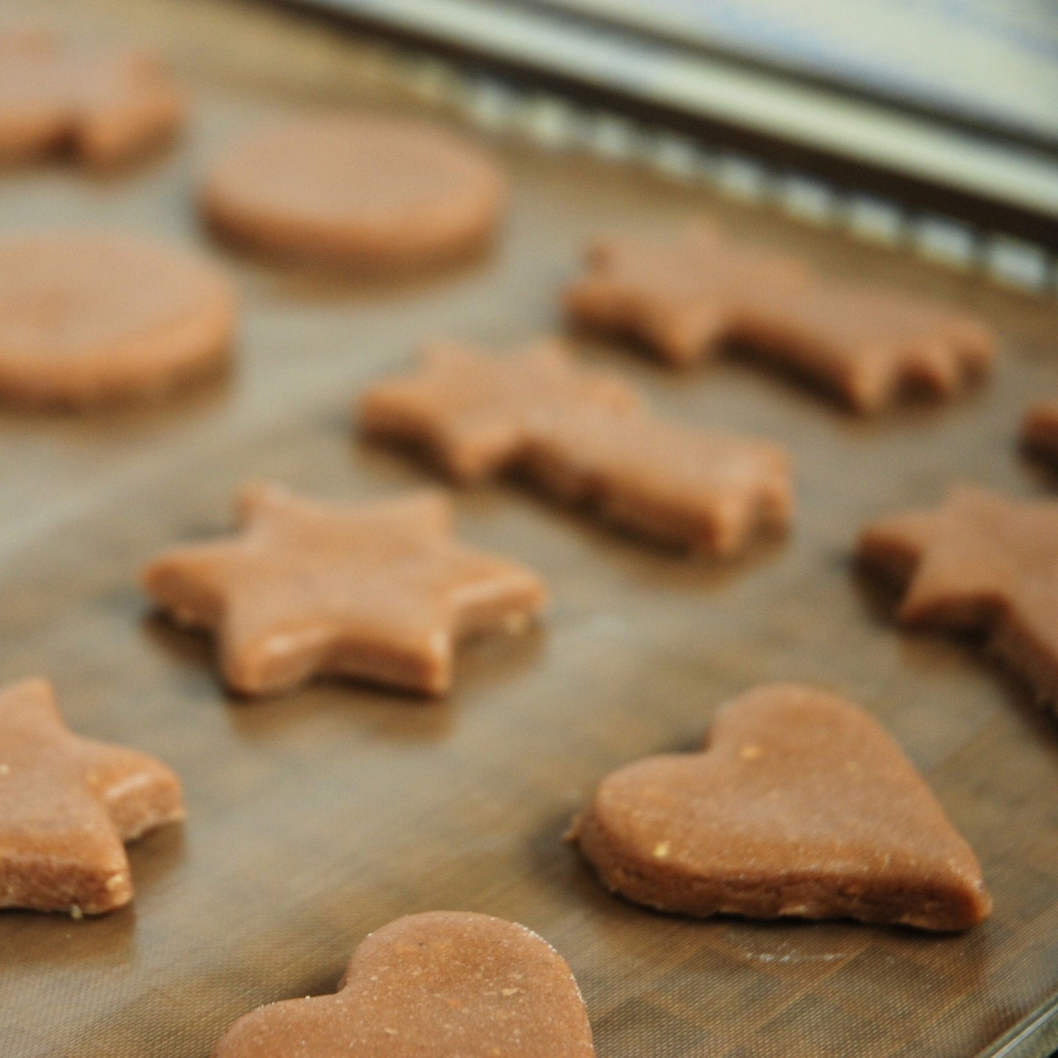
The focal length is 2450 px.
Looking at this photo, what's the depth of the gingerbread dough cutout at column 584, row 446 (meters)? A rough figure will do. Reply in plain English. The estimated depth of the gingerbread dough cutout at column 584, row 446 from the camera is 0.38 m.
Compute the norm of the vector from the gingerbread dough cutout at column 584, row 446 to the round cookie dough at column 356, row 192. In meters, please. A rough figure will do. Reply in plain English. distance from the gingerbread dough cutout at column 584, row 446 to the round cookie dough at column 356, row 192 is roughly 0.10 m
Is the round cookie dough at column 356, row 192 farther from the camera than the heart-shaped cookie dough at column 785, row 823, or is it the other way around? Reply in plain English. Looking at the round cookie dough at column 356, row 192 and the heart-shaped cookie dough at column 785, row 823, the one further back is the round cookie dough.
